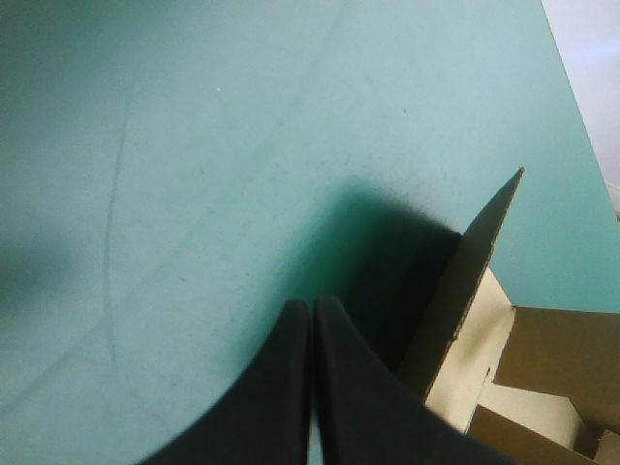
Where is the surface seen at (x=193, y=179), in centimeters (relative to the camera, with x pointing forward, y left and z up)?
(22.3, 5.2, 1.3)

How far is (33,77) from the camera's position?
180 mm

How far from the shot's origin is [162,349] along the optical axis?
0.21 metres

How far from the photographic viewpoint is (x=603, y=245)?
59.5cm

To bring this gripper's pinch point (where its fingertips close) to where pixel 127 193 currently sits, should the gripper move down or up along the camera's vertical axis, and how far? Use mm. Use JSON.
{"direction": "up", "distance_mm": 38}

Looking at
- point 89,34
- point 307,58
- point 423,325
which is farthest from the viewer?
point 423,325

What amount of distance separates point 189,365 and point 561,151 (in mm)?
450

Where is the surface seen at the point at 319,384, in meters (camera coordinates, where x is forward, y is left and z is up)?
(0.102, -0.003, -0.037)

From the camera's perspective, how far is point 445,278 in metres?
0.34

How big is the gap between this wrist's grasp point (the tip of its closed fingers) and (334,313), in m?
0.02

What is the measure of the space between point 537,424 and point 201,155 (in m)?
0.42

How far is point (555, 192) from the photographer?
0.50m

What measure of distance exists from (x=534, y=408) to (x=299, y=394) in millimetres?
460

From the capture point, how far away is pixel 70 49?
0.19m

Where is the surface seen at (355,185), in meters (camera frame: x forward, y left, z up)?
(0.297, -0.030, 0.014)

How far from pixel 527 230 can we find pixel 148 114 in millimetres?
376

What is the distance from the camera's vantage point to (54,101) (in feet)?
0.60

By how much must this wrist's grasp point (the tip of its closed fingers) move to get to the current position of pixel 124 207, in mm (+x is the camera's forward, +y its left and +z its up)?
(82, 78, 32)

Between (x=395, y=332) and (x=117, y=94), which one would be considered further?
(x=395, y=332)

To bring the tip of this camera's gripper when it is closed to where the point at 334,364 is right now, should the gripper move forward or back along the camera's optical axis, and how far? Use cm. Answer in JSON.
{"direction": "back", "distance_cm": 3.5}

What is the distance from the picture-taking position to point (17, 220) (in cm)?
17.7

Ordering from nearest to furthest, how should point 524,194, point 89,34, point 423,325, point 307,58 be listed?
point 89,34
point 307,58
point 423,325
point 524,194

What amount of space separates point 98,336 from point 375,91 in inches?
8.41

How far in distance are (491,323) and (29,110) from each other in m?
0.36

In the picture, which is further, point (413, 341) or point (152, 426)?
point (413, 341)

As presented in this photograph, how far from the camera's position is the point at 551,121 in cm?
49.1
